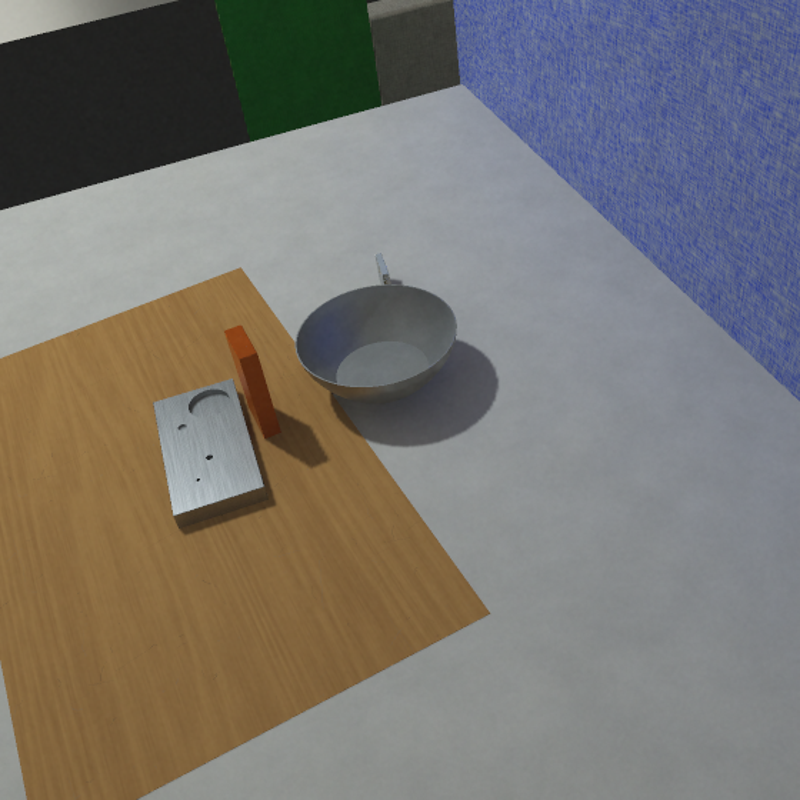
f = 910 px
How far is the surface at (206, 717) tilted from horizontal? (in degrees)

~0 degrees.

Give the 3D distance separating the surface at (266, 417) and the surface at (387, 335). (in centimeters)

~20 cm.

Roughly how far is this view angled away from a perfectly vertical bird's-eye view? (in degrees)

~48 degrees.

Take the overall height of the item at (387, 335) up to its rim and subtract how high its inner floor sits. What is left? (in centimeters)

~6 cm.

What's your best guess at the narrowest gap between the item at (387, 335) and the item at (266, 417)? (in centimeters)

~5 cm.

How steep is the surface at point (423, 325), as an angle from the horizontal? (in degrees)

~53 degrees.

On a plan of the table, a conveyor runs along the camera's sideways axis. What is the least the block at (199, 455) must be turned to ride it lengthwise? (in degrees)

~72 degrees.

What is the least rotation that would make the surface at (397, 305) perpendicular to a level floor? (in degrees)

~29 degrees.

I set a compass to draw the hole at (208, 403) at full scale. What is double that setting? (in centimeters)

~5 cm.

